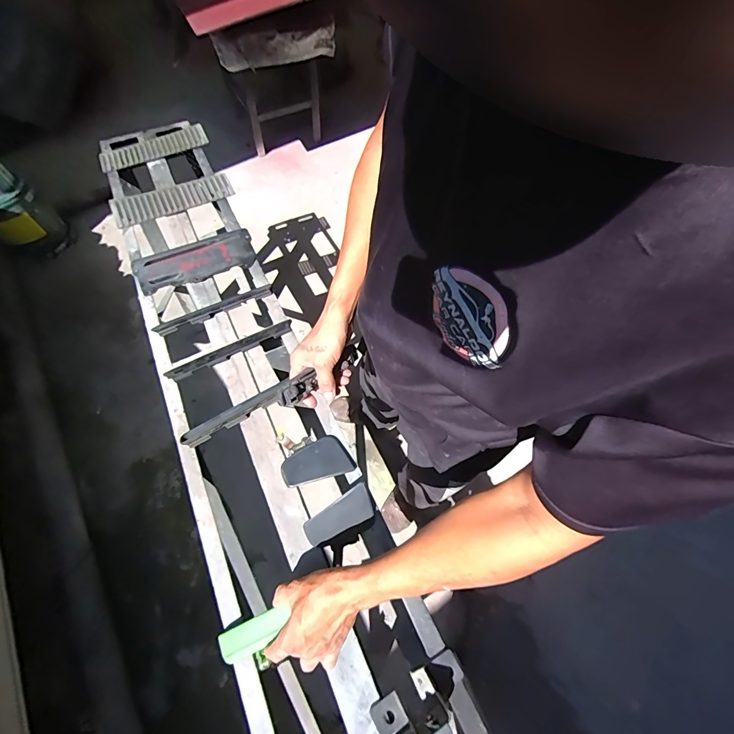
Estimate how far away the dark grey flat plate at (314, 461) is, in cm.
59.8
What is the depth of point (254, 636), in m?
0.472
